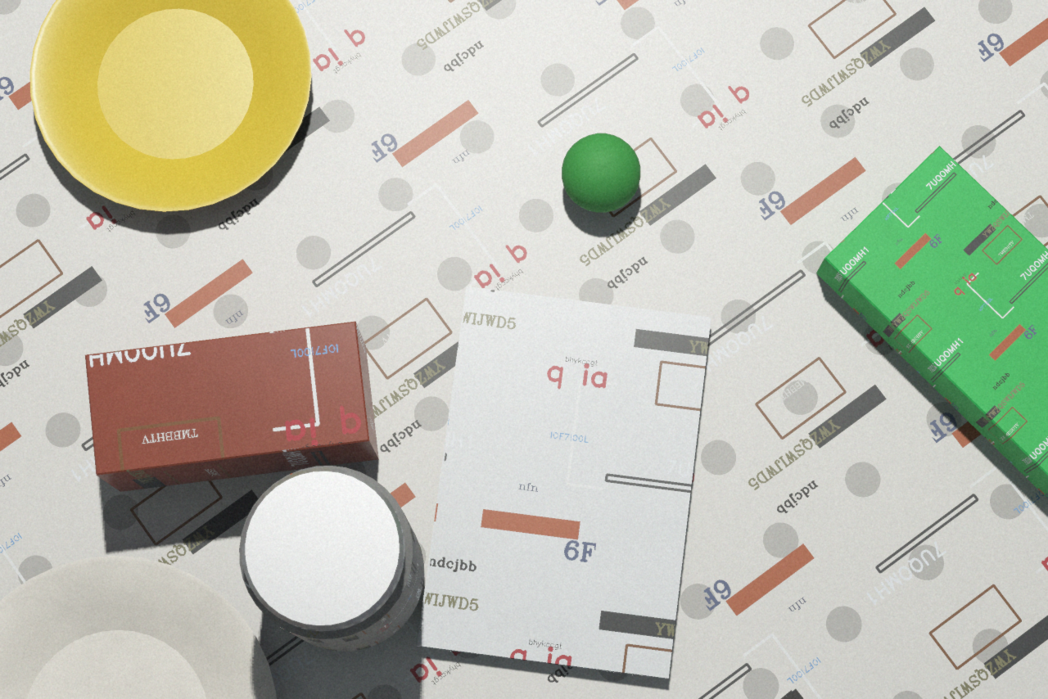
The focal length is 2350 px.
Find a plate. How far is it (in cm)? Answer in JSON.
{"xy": [169, 95], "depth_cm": 129.0}
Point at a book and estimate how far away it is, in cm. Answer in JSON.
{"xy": [565, 483], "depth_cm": 124.2}
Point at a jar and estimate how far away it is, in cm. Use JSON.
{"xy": [332, 558], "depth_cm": 110.7}
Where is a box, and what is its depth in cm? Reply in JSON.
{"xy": [231, 407], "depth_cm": 119.0}
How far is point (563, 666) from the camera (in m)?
1.24
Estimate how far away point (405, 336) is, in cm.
126.9
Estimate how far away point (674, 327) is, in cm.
125.7
